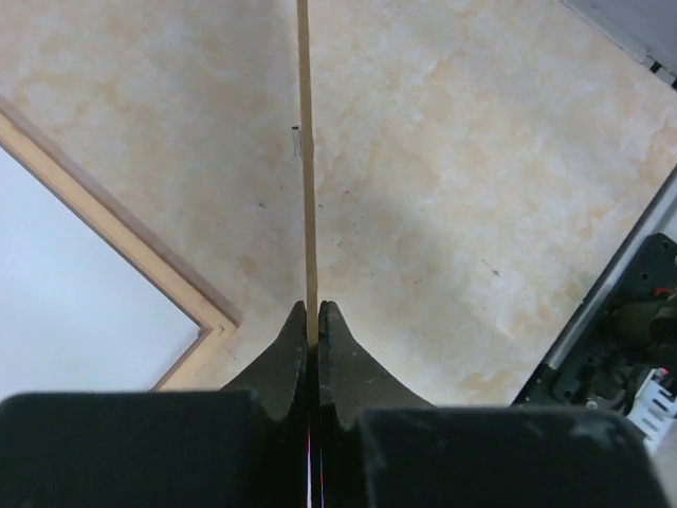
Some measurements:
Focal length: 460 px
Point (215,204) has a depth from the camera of 427 millimetres.
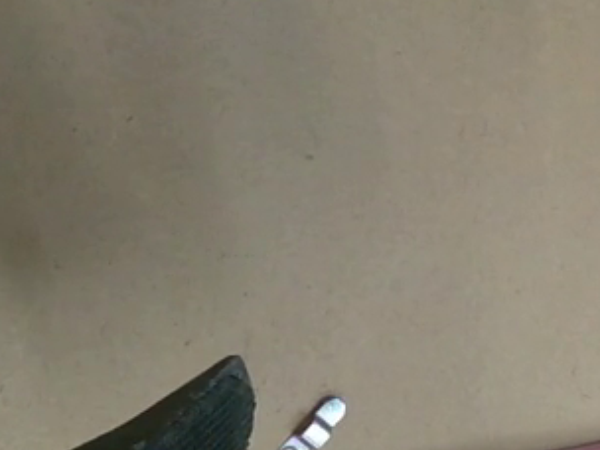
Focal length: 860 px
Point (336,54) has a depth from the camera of 208 millimetres.
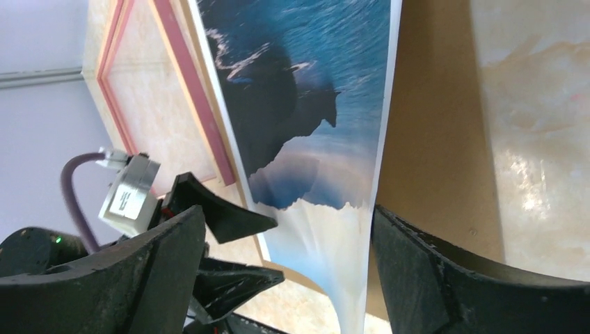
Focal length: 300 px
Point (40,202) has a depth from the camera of 805 millimetres.
